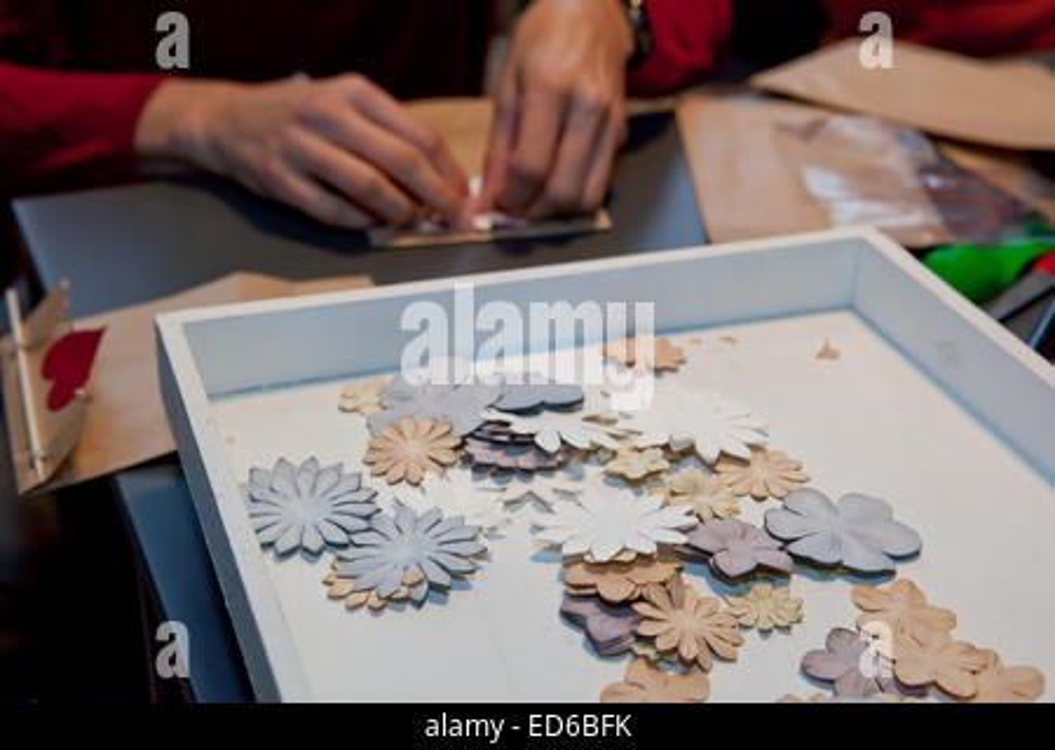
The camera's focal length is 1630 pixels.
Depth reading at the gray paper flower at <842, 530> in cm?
Roughly 57.8 cm
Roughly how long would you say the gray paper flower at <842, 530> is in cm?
Roughly 5.5 cm
